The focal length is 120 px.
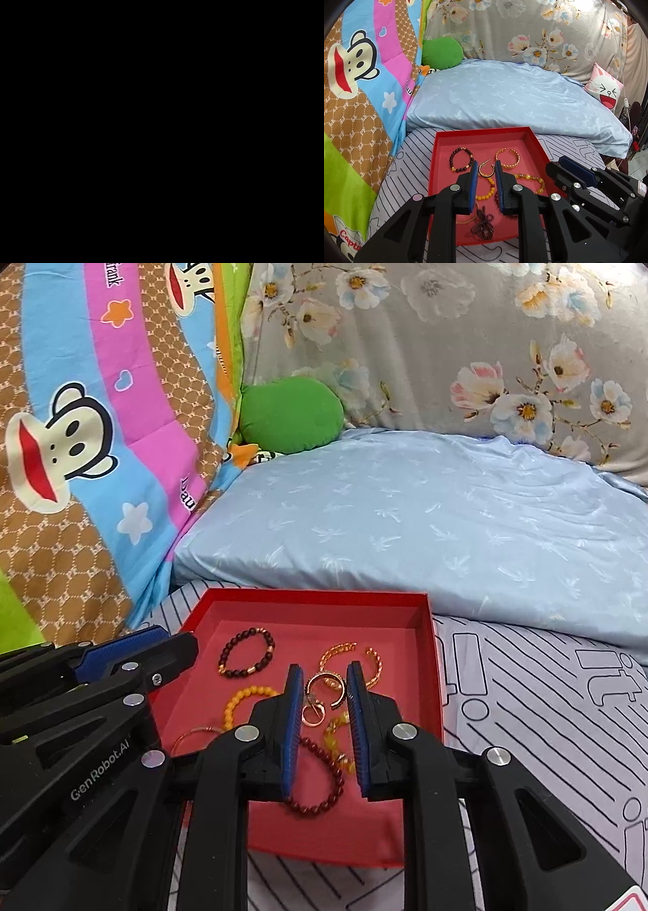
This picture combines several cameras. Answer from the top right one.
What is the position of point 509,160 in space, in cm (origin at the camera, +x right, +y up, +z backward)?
(5.6, -7.1, -29.3)

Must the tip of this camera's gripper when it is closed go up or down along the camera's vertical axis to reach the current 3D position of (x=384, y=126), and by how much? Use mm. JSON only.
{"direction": "up", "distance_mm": 48}

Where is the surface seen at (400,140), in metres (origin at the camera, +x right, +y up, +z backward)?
(-0.269, -0.030, -0.322)

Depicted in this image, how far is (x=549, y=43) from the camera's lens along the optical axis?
2.445 feet

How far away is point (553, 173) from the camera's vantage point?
0.115m

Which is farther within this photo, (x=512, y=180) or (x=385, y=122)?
(x=385, y=122)

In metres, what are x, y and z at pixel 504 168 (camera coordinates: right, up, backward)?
(0.043, -0.086, -0.274)

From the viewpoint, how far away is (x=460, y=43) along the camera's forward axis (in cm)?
81.8

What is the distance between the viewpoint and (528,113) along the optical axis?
0.402 meters

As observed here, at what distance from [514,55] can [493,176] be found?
0.998 metres

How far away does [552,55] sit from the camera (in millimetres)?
823

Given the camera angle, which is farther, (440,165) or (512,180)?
(440,165)

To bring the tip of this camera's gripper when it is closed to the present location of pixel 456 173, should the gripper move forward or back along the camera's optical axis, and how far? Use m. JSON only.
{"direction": "forward", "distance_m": 0.126}

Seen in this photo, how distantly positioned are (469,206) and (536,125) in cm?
34.9

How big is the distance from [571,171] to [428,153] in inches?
11.97

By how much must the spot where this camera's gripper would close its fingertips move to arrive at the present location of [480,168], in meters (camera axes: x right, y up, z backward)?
(-0.011, -0.048, -0.143)

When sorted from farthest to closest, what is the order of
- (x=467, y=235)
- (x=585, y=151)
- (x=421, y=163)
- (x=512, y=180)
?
(x=585, y=151)
(x=421, y=163)
(x=467, y=235)
(x=512, y=180)

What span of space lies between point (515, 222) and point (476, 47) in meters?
1.090

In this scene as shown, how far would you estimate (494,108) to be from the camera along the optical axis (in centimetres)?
39.7

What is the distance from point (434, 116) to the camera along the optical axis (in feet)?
1.162

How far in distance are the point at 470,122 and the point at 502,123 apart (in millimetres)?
93

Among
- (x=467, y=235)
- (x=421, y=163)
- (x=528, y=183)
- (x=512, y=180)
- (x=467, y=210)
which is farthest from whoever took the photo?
(x=421, y=163)

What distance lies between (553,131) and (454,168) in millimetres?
319

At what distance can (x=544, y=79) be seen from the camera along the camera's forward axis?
0.771 metres

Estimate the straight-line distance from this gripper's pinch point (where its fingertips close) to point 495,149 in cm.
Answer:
18.6

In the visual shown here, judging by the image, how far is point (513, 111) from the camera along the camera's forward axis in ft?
1.310

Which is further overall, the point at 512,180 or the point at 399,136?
the point at 399,136
